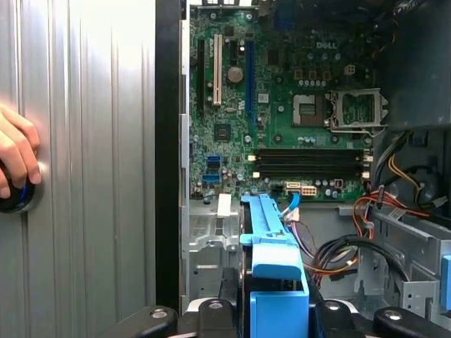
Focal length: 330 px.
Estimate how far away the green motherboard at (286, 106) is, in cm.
42.1
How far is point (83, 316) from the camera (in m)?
0.436
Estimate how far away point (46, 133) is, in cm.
42.4
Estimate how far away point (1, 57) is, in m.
0.416
